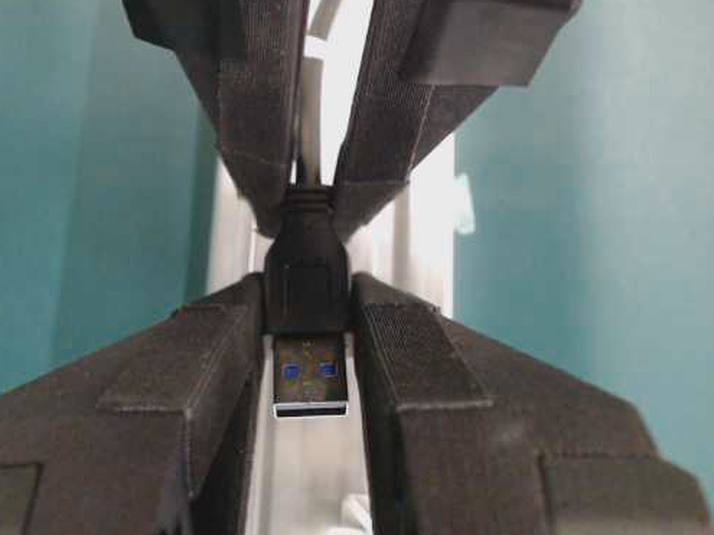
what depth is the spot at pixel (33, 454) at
3.1 inches.
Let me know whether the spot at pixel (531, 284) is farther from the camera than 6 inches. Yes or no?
Yes.
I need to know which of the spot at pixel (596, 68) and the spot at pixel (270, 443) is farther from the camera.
The spot at pixel (596, 68).
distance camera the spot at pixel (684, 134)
10.5 inches.
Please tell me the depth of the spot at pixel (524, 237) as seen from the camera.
10.1 inches.
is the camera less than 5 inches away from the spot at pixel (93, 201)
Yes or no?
No.
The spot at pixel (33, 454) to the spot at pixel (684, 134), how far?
9.1 inches.
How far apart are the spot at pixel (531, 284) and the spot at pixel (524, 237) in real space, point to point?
0.5 inches.
